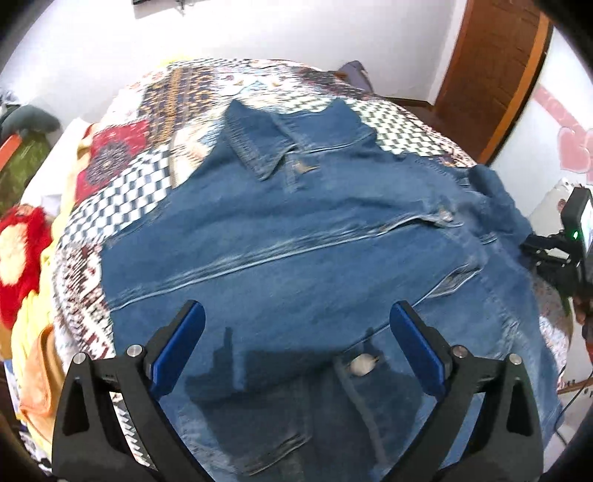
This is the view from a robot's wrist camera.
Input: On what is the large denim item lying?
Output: The denim item is lying on a patterned, patchwork-style cloth.
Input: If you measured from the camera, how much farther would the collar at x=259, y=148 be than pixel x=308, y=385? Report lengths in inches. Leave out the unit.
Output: 3.2
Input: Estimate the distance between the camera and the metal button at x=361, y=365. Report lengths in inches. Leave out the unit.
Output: 6.0
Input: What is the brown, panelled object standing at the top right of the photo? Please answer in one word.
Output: Door
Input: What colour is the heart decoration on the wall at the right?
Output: Light pink
